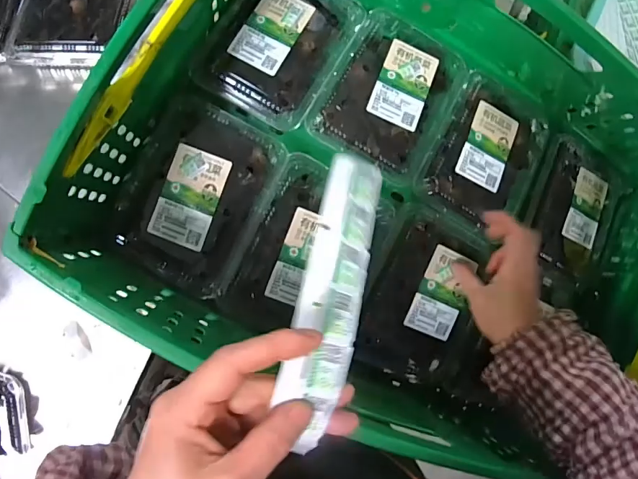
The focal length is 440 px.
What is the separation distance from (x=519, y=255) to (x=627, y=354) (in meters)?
0.237

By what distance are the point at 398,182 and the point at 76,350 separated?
0.418 metres

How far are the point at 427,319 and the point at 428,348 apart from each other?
82mm

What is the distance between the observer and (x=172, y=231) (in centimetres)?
40.1

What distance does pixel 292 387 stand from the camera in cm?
20.9

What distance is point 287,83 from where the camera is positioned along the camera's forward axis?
16.55 inches

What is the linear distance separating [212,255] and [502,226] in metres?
0.275

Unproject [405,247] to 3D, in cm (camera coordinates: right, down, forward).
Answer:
(9.1, 0.9, 46.2)

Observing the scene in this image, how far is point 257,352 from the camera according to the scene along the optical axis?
18.9 cm

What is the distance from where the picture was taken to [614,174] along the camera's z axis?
50.8 centimetres

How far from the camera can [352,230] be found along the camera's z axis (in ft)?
0.815

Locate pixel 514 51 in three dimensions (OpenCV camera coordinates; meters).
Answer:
(0.213, -0.203, 0.419)

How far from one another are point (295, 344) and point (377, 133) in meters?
0.333

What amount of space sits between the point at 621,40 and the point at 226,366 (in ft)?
2.386

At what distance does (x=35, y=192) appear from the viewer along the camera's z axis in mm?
239

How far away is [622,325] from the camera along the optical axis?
45.5 centimetres

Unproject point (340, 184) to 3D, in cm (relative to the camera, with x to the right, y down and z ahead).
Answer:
(1.3, -3.2, 26.0)

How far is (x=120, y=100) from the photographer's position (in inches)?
12.02
